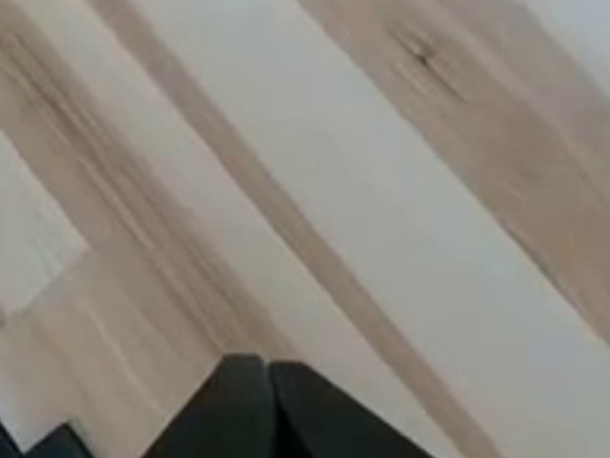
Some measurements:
What is the distance between the camera and the surface at (417,383)? (in mm) Digits only.
265
is the surface at (192,173) further away than 200 millimeters from cam
Answer yes or no.
yes
What's the camera depth reading for the surface at (522,424)? (in mm) Digits only.
260
Any idea how far the surface at (474,214) is from the surface at (522,424)? (in mm) Digits only.
52
